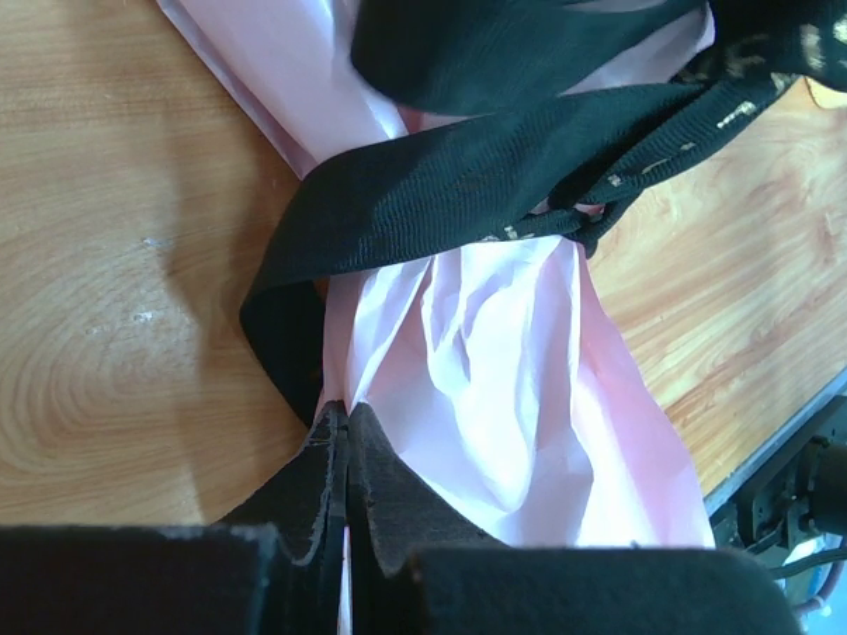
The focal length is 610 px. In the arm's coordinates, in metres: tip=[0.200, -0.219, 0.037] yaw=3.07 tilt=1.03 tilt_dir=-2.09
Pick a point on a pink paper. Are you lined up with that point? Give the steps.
Pink paper: at (475, 344)
Where the gripper would land if it went straight down: (281, 401)
Gap right in the picture ≈ 0.023 m
Gap up in the picture ≈ 0.018 m
Picture right, in the arm's axes = (cos(yaw), sin(yaw)) = (cos(3.07), sin(3.07)) = (-0.997, 0.072)
Picture up, in the arm's axes = (-sin(yaw), cos(yaw)) = (-0.072, -0.997)
Move = gap right × picture right + gap up × picture up = 0.023 × (-0.997, 0.072) + 0.018 × (-0.072, -0.997) = (-0.024, -0.016) m
New position = tip + move = (0.200, -0.219) + (-0.024, -0.016) = (0.176, -0.235) m
Length of the move = √((-0.024)² + (-0.016)²) = 0.029 m
Lined up (within 0.02 m)? 0.029 ≥ 0.02, so no
